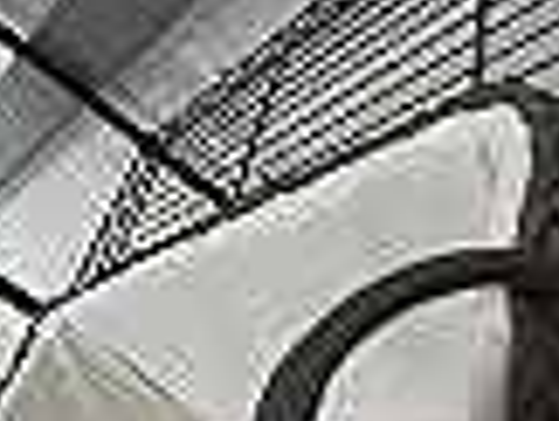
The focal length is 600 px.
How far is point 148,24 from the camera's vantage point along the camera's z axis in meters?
0.754

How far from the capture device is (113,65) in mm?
817

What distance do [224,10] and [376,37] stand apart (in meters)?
0.190

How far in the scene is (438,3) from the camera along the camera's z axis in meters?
0.704

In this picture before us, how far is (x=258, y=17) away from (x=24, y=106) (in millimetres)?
436

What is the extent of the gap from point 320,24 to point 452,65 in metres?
0.160

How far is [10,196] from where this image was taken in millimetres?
1218

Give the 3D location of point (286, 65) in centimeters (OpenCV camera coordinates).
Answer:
(0.7, -18.5, 77.8)

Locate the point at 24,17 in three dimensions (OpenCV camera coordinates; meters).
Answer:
(-0.373, -0.286, 0.825)

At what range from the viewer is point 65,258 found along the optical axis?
4.460 ft

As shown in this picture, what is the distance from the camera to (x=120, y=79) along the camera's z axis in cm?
88.5

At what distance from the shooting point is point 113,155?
3.379 ft

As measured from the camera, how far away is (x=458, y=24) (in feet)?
2.189

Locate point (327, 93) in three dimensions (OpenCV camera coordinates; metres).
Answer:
(0.061, -0.155, 0.819)

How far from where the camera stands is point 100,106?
857 millimetres

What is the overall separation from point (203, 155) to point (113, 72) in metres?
0.194
